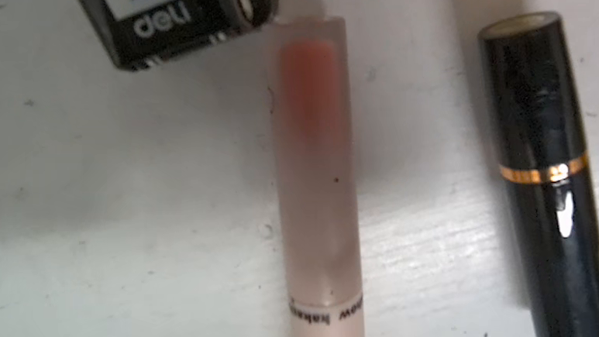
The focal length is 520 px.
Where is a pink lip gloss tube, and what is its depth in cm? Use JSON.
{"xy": [311, 69], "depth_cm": 11.0}
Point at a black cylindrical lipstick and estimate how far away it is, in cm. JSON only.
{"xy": [528, 63], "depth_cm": 11.1}
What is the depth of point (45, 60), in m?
0.121
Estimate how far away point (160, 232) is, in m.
0.135
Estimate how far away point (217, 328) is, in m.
0.143
